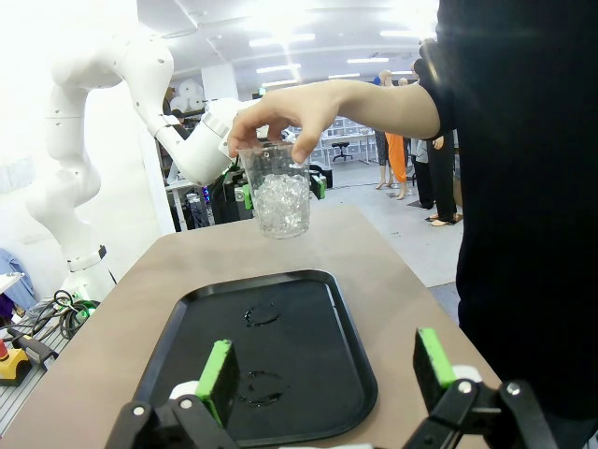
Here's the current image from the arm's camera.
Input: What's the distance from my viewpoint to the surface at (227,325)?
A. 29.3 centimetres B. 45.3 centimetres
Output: B
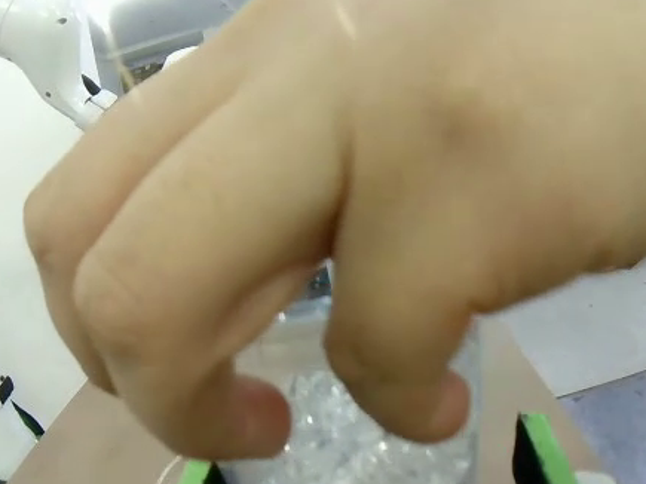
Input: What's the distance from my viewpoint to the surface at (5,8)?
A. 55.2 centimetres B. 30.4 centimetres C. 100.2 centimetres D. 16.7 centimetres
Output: A
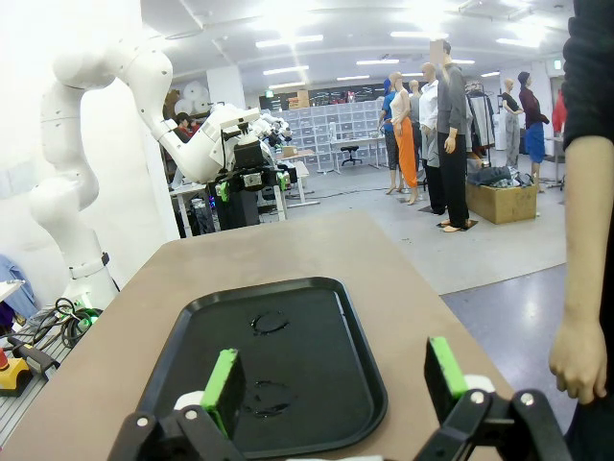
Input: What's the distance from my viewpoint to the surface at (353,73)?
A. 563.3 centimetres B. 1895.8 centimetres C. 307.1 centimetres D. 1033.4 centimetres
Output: A
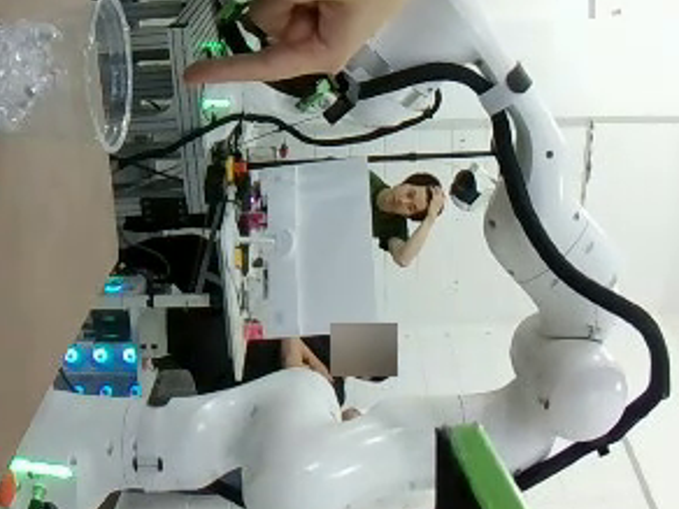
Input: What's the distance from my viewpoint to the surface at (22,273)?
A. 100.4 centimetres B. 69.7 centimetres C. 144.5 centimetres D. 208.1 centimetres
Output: B
